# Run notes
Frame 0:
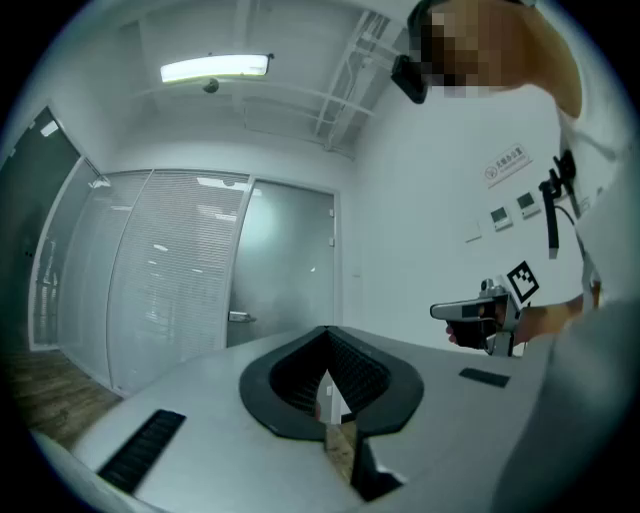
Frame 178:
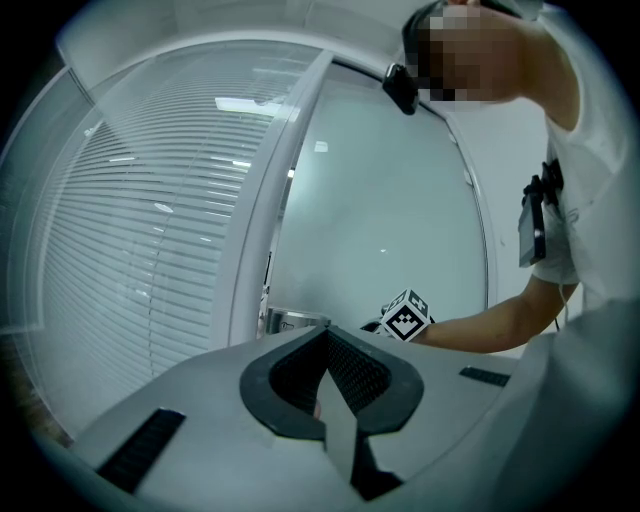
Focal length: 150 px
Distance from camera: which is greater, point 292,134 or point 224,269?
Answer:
Point 292,134
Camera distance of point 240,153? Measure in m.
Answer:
0.27 m
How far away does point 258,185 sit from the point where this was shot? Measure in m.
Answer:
0.26 m
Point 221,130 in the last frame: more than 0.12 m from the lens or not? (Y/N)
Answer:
Y
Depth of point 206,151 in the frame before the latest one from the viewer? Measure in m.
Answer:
1.23 m
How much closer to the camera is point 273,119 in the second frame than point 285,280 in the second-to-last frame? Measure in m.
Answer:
0.92 m
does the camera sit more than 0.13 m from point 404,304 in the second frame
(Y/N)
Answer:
Y
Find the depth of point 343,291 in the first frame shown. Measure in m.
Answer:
1.26 m
